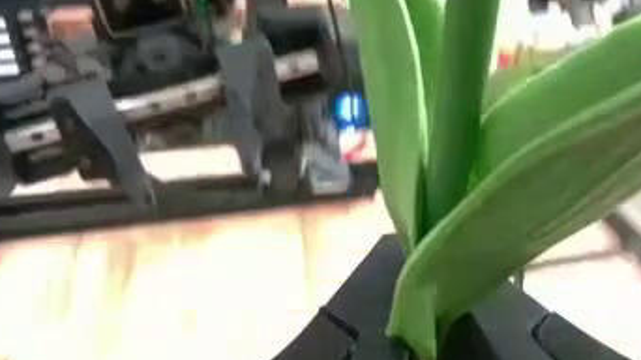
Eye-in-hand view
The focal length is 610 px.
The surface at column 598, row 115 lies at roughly 0.07 m from the camera.
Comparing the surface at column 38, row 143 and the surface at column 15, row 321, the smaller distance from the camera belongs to the surface at column 38, row 143.
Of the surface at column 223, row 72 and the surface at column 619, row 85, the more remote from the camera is the surface at column 223, row 72.
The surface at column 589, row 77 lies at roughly 0.07 m from the camera.
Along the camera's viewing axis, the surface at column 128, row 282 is 0.66 m out.
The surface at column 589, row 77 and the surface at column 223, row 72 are 0.26 m apart.
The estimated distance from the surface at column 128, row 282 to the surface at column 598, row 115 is 0.65 m.
